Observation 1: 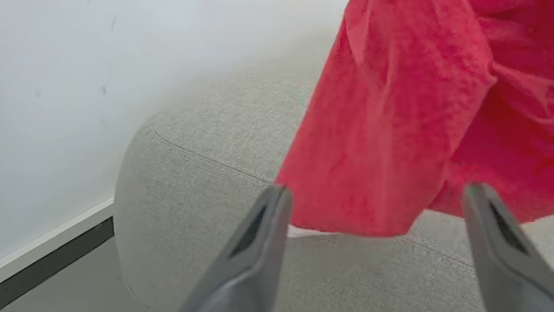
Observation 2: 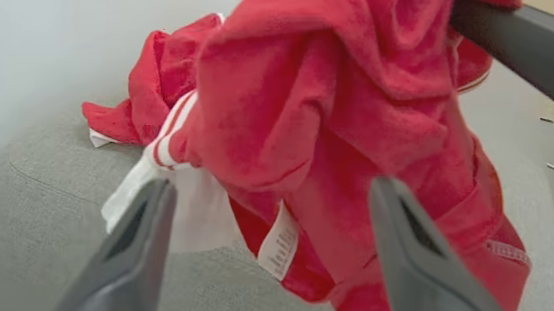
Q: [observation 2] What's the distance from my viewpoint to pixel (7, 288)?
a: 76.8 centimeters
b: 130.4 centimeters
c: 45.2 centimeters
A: c: 45.2 centimeters
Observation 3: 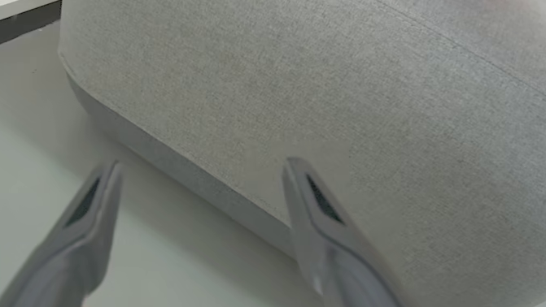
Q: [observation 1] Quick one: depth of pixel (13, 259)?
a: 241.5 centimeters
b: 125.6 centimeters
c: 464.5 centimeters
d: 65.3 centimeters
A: d: 65.3 centimeters
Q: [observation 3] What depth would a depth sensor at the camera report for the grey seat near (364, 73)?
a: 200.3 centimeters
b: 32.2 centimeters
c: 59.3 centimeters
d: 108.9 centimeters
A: b: 32.2 centimeters
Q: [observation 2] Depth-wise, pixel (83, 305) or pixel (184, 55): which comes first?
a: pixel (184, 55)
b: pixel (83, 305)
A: b: pixel (83, 305)
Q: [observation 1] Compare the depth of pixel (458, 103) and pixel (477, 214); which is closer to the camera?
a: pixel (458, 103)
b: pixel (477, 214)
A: b: pixel (477, 214)
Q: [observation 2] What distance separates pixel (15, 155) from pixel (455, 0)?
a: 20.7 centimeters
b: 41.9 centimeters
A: b: 41.9 centimeters
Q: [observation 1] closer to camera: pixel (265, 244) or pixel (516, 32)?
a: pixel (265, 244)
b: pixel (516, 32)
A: a: pixel (265, 244)
